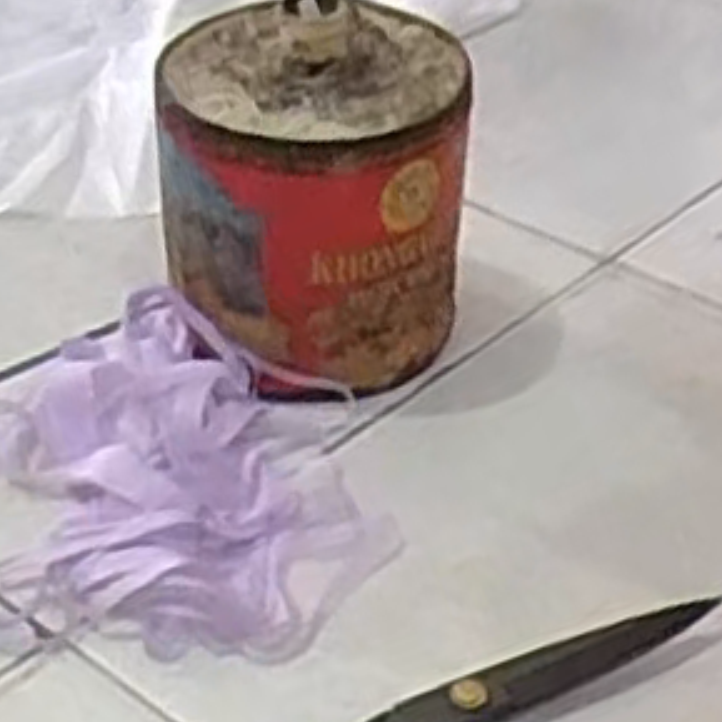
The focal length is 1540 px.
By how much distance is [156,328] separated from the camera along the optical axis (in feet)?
2.458

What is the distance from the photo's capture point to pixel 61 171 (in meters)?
0.929

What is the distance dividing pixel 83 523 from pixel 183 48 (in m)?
0.229

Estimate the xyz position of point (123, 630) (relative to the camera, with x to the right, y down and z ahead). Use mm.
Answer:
(-96, 110, 626)

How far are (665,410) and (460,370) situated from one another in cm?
10.5

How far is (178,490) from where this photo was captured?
67.7cm

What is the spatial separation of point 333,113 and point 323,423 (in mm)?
151

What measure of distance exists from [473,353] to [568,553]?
15.0 centimetres

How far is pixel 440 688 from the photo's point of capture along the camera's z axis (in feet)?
1.933

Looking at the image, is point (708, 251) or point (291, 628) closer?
point (291, 628)

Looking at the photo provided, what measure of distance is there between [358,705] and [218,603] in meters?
0.075

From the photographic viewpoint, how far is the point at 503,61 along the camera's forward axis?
1.071 m

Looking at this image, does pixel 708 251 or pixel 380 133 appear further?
pixel 708 251

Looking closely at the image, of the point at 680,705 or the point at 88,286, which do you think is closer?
the point at 680,705

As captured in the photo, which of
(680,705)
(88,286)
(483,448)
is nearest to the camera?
(680,705)

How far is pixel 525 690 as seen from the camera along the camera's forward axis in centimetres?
59.3

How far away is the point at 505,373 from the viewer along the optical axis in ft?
2.587

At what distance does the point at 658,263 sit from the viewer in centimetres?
87.8

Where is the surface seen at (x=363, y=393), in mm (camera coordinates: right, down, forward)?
(1, 16, 767)

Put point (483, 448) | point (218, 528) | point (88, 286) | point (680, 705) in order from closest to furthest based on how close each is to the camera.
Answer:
1. point (680, 705)
2. point (218, 528)
3. point (483, 448)
4. point (88, 286)

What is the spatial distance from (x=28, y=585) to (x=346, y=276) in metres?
0.201

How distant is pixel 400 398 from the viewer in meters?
0.766

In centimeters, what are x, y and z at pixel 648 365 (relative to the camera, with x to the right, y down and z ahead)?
(15.0, 0.3, 80.3)
